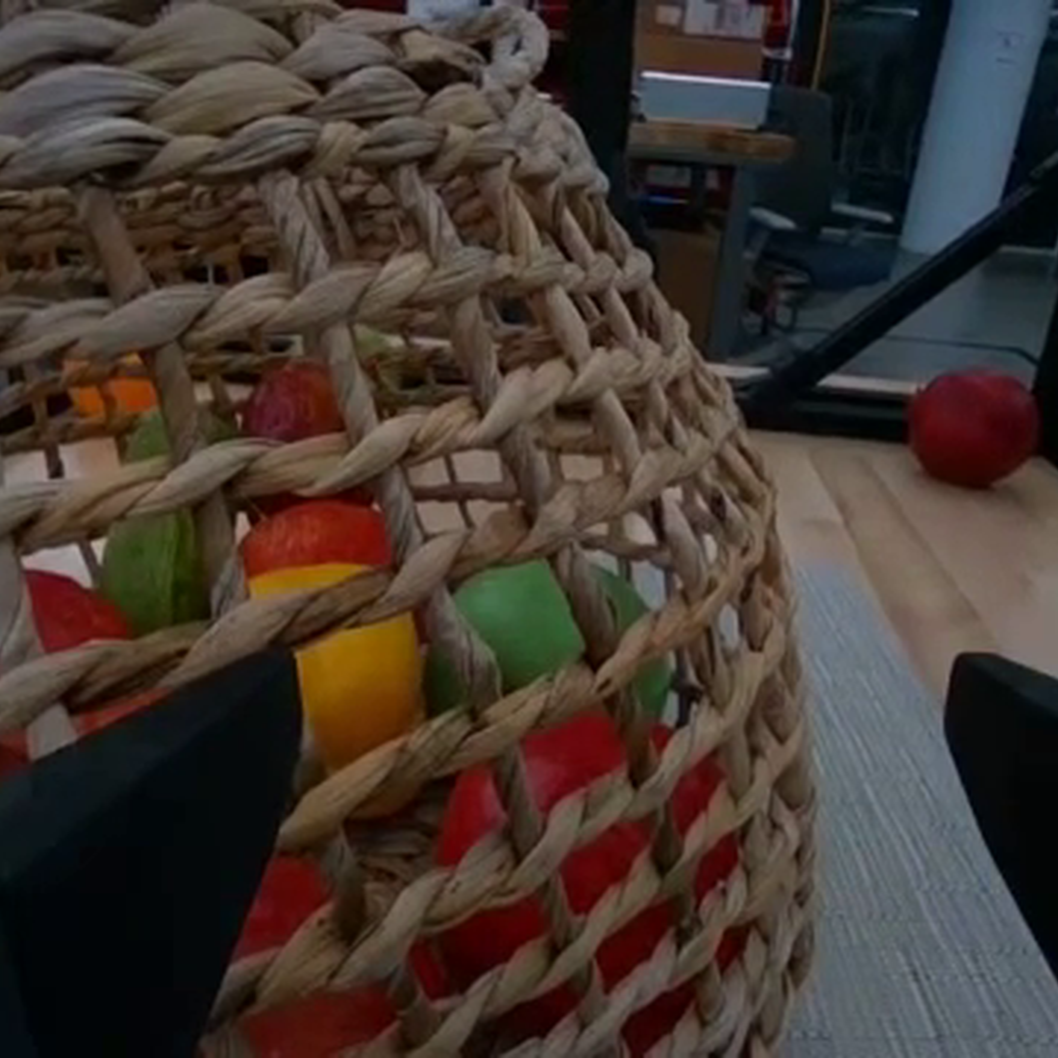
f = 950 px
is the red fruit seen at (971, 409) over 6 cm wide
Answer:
yep
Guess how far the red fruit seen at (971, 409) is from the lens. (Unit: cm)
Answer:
~66.4 cm
